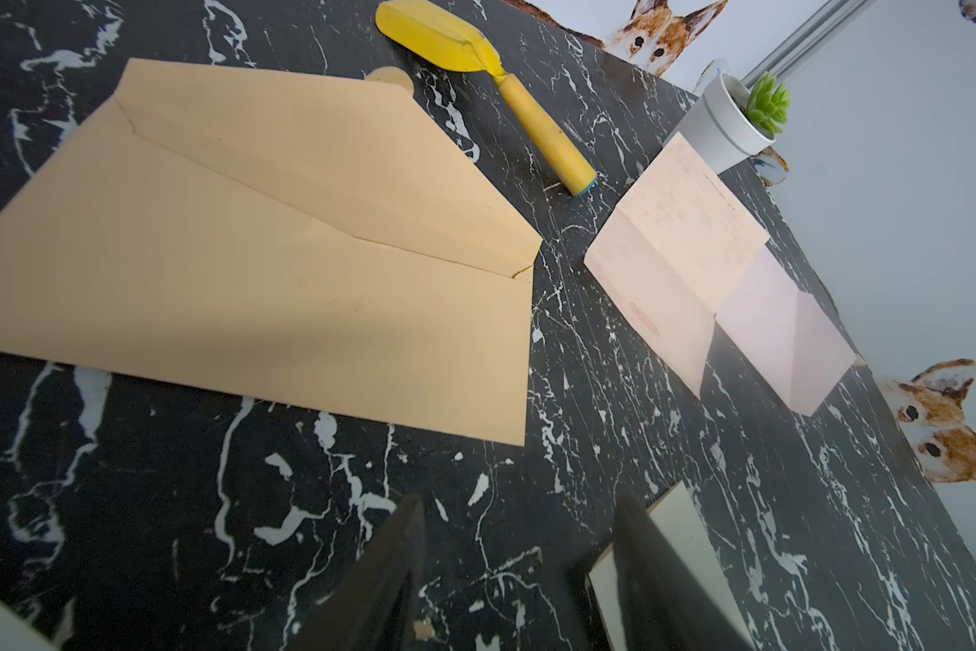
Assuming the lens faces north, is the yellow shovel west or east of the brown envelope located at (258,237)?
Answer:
East.
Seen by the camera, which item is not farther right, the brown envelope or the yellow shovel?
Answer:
The brown envelope.
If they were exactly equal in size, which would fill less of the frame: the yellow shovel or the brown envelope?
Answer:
The yellow shovel.
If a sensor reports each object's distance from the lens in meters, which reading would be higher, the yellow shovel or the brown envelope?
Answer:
The yellow shovel.
